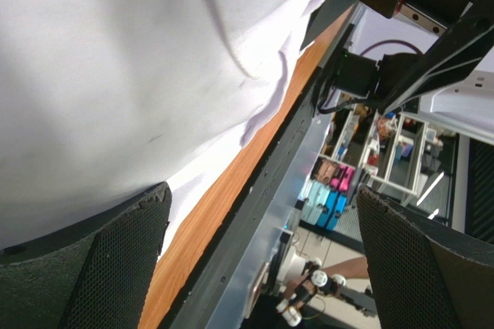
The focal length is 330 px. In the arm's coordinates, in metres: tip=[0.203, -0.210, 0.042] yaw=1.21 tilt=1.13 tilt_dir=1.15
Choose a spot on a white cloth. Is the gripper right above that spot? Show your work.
White cloth: pixel (113, 65)
Where the gripper would land: (180, 157)
Offset right in the image ≈ -0.015 m
Offset up in the image ≈ 0.069 m
Image right, in the arm's axes = (cos(yaw), sin(yaw)) = (cos(1.21), sin(1.21)) = (0.353, 0.936)
Image up, in the arm's axes = (-sin(yaw), cos(yaw)) = (-0.936, 0.353)
Move = offset right * image right + offset up * image up = -0.015 * (0.353, 0.936) + 0.069 * (-0.936, 0.353) = (-0.070, 0.010) m
Target = tip + move = (0.203, -0.210) + (-0.070, 0.010) = (0.133, -0.200) m
Distance to move = sqrt((-0.070)^2 + 0.010^2) = 0.071 m
Lined up (within 0.02 m)? 0.071 >= 0.02, so no
